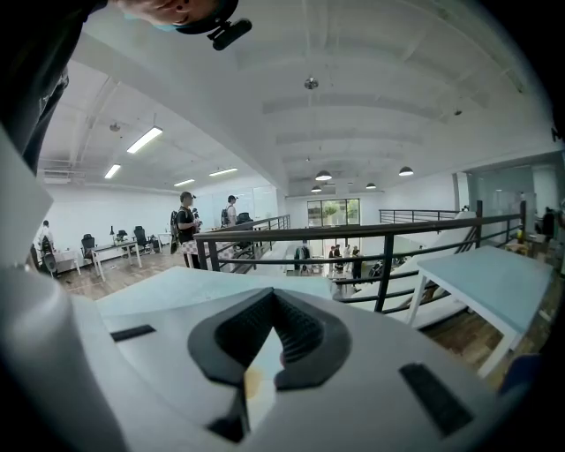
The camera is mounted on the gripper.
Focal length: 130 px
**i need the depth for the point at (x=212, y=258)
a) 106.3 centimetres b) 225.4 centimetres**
a

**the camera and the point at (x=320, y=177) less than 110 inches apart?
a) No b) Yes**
a

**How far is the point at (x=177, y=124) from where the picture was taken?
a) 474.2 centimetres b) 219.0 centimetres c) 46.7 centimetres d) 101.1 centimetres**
b

